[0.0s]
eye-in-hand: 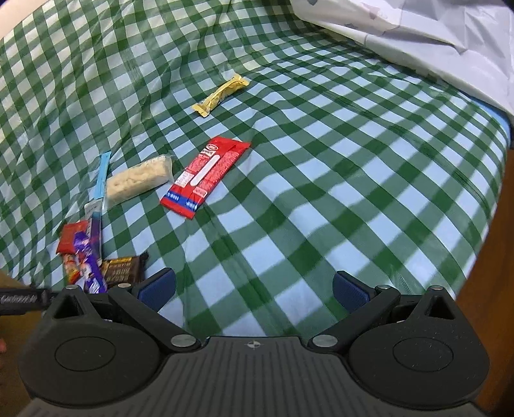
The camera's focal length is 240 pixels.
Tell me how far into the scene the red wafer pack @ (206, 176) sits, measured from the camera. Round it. About 0.30 m
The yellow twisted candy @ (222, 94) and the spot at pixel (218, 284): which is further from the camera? The yellow twisted candy @ (222, 94)
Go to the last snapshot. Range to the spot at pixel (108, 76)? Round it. About 0.37 m
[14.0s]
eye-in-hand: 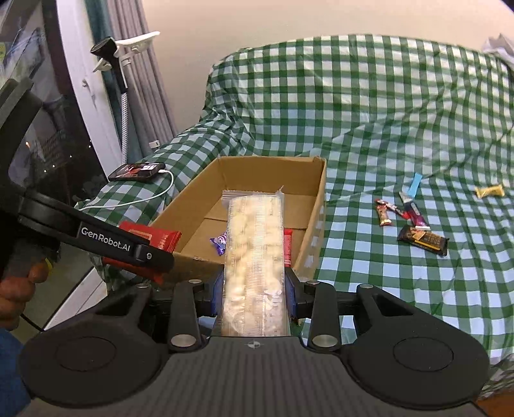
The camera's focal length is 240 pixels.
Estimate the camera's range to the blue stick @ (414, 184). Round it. About 0.55 m
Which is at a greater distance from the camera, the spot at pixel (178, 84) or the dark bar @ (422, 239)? The spot at pixel (178, 84)
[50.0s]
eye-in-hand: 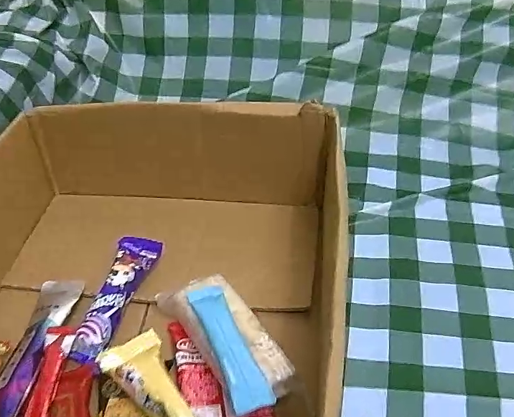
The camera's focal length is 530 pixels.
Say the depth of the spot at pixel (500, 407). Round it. About 0.34 m
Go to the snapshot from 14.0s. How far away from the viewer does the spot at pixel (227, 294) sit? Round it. About 0.12 m
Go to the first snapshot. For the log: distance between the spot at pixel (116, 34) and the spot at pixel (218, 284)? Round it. About 0.53 m
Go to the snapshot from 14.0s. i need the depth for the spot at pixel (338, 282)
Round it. About 0.39 m
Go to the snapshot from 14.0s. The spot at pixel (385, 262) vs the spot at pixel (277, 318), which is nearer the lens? The spot at pixel (277, 318)
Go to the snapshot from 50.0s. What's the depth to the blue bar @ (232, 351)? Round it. About 0.31 m
